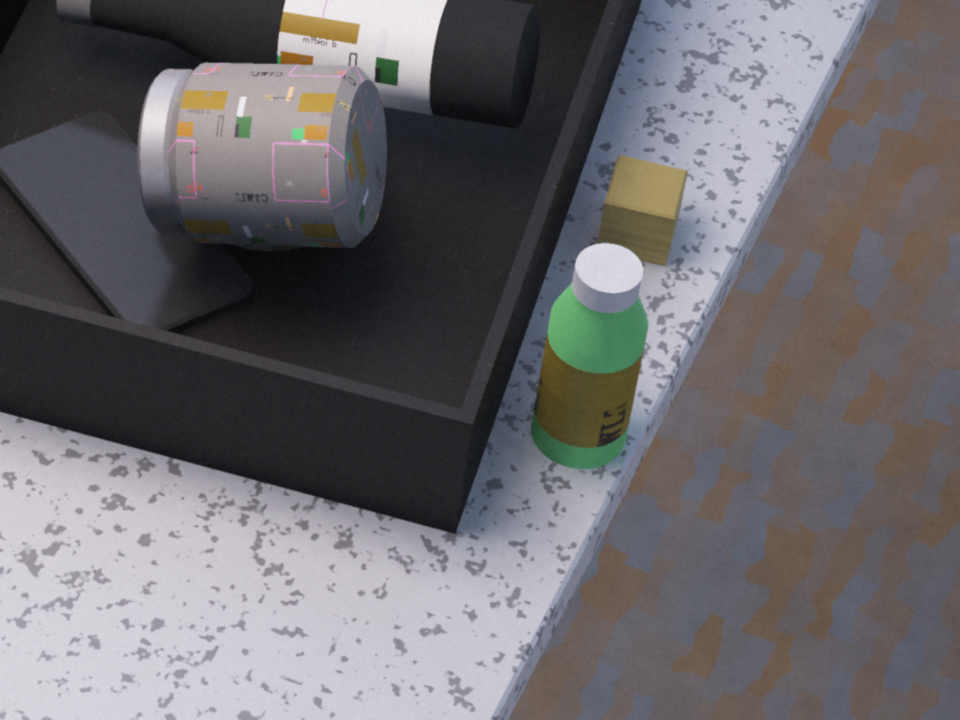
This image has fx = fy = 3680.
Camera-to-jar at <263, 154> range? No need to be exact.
about 1.6 m
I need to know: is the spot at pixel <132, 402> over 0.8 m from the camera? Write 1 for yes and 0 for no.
1
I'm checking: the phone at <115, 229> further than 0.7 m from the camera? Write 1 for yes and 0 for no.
1
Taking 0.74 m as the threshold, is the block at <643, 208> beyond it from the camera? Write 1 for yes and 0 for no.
1
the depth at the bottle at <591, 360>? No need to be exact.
about 1.6 m
